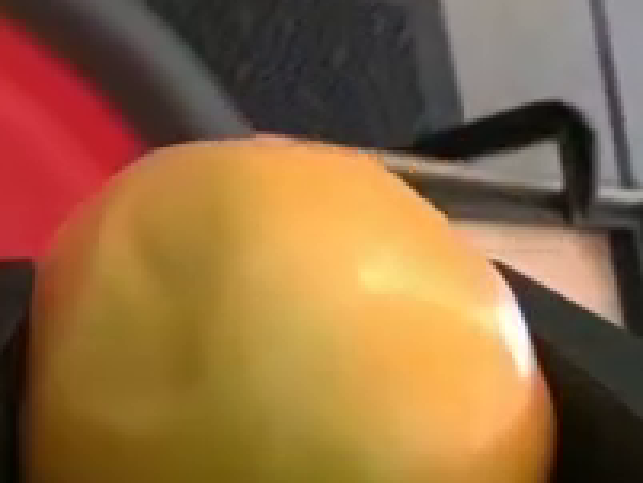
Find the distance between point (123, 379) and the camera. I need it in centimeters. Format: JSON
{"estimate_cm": 8.0}

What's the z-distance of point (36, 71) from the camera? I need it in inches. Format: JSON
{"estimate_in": 7.2}

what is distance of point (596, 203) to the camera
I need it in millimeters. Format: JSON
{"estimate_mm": 709}

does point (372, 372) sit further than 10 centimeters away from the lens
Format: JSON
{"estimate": false}

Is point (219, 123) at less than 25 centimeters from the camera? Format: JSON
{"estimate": true}

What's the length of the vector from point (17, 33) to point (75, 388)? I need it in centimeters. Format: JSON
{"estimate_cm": 11.4}

